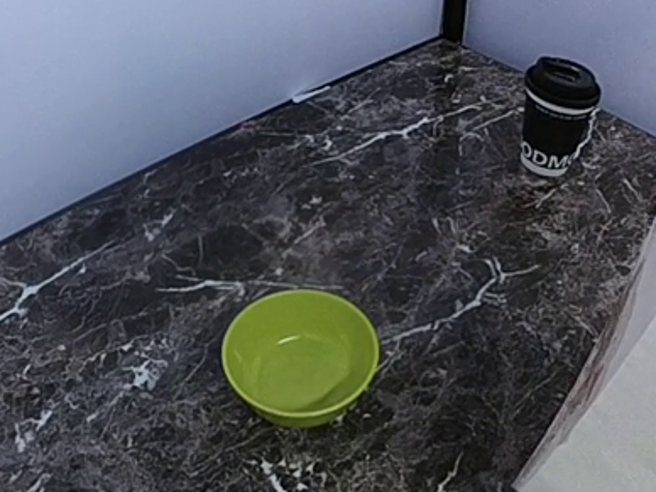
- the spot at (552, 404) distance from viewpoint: 436 millimeters
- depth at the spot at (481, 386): 451 millimeters
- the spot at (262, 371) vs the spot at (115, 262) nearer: the spot at (262, 371)
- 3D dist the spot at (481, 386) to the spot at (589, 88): 344 millimeters
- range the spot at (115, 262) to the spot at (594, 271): 474 millimeters
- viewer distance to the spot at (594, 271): 541 millimeters
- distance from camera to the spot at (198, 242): 566 millimeters
